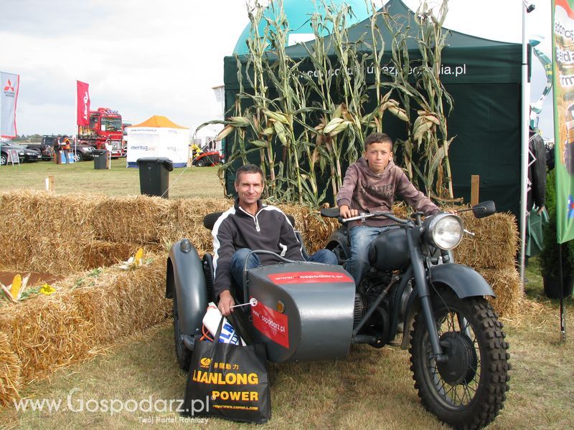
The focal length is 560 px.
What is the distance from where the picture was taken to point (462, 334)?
259 cm

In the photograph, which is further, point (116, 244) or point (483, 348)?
point (116, 244)

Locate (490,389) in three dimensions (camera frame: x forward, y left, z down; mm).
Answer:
(2381, -867, 745)

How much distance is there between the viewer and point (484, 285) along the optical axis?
251cm

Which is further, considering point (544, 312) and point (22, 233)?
point (22, 233)

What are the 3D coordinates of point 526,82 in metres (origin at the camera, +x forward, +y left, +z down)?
(4.95, -2.12, -1.18)

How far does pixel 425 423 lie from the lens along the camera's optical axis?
267 centimetres

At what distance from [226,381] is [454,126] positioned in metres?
4.01

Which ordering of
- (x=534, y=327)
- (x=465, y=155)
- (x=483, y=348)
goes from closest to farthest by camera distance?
(x=483, y=348) < (x=534, y=327) < (x=465, y=155)

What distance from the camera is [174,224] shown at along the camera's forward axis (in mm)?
5699

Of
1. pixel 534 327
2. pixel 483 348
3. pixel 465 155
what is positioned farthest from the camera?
pixel 465 155

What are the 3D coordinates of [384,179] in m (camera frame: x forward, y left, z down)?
(3.77, -0.66, -0.24)

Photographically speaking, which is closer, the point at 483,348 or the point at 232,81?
the point at 483,348

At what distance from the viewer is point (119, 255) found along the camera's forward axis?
6.12m

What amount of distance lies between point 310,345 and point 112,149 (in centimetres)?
3101

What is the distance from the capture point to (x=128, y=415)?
282cm

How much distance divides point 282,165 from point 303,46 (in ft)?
4.57

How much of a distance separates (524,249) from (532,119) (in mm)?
1948

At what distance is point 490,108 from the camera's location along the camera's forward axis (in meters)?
5.52

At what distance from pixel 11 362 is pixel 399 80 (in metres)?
4.13

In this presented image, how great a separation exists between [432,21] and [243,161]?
2256 millimetres

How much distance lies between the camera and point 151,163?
8.55 m

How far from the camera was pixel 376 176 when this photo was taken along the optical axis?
3768 millimetres
